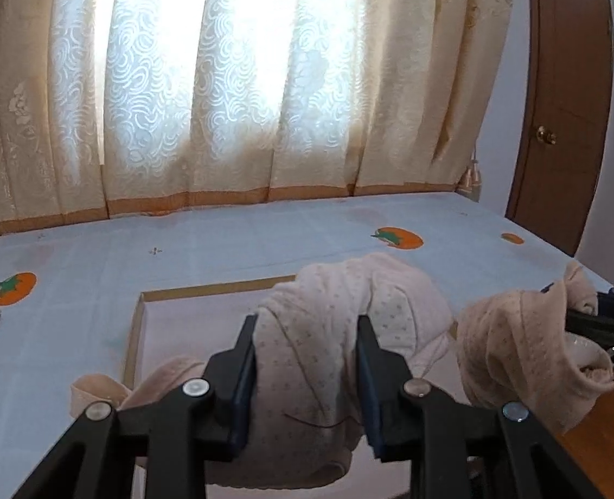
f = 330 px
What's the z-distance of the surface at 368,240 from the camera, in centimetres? 55 cm
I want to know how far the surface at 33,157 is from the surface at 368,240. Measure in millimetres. 654 mm
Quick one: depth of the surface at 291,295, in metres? 0.11 m
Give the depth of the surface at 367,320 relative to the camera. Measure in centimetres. 11 cm
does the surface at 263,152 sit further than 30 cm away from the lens yes
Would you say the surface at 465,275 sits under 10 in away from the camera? no
